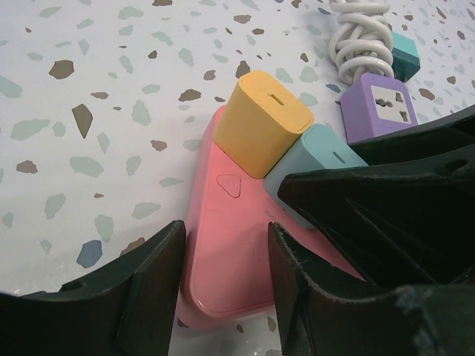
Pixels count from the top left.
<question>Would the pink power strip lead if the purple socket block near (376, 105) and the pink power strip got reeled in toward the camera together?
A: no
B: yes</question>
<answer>B</answer>
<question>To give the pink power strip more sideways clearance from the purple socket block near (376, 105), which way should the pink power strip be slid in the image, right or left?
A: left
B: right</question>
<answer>A</answer>
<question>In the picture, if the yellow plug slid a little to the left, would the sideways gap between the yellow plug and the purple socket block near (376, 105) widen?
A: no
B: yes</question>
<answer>B</answer>
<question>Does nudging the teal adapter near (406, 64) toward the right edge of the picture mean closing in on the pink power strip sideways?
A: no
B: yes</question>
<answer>A</answer>
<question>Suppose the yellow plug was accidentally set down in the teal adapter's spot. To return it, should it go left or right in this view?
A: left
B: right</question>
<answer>A</answer>
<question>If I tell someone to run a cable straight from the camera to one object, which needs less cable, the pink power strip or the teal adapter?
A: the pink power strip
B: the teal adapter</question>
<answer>A</answer>
